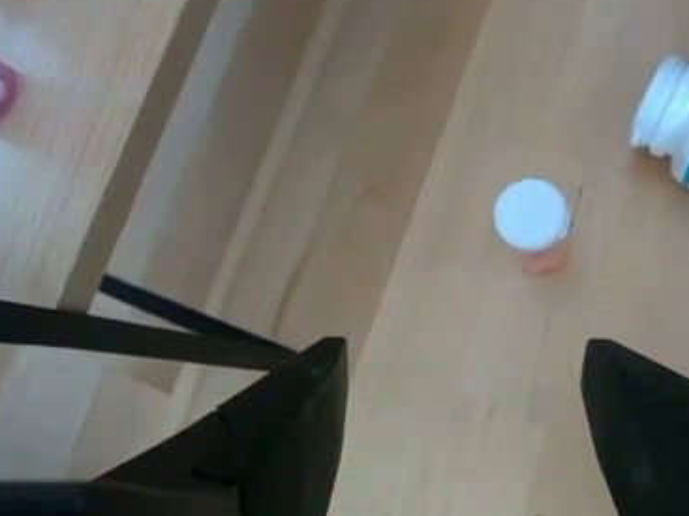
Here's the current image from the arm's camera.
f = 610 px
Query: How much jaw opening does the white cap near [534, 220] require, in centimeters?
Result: Around 2.7 centimeters
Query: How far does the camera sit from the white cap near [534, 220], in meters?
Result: Around 0.219 meters
